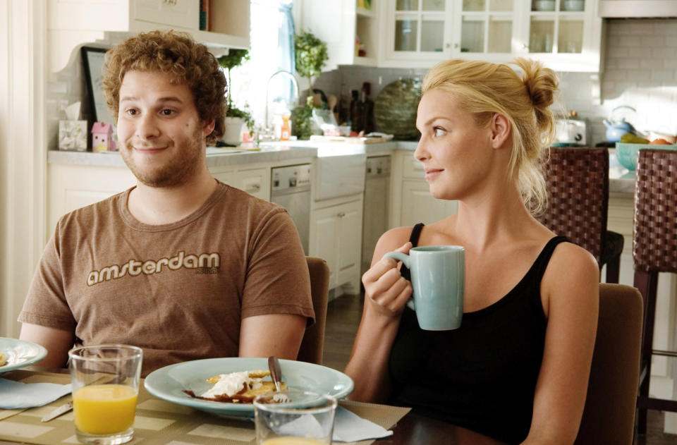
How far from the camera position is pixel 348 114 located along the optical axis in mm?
6613

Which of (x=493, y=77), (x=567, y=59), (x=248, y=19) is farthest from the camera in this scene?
(x=567, y=59)

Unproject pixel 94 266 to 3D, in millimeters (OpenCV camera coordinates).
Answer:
(-461, 84, 1640)

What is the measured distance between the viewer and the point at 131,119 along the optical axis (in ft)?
5.55

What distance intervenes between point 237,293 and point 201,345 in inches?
4.6

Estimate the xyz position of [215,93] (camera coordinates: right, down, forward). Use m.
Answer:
(-0.26, -0.27, 1.81)

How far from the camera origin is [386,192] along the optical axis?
611 centimetres

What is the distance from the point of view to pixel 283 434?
0.81 metres

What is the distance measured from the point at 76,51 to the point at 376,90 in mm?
3540

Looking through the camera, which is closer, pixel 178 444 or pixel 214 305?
pixel 178 444

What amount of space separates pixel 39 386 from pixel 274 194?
3.14 m

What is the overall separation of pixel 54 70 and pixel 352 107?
3386 millimetres

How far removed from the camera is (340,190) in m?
5.18

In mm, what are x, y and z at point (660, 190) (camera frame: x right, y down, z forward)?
(1058, -104, 2850)

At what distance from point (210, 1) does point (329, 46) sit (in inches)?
77.5

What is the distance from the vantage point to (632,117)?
614cm

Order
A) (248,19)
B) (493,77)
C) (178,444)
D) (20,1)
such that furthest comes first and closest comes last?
1. (248,19)
2. (20,1)
3. (493,77)
4. (178,444)

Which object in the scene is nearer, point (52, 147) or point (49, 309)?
point (49, 309)

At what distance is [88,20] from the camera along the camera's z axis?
3385 mm

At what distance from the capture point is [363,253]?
5941 mm

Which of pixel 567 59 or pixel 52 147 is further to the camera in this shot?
pixel 567 59

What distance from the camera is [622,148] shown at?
3.48m

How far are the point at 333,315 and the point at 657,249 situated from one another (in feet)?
7.88
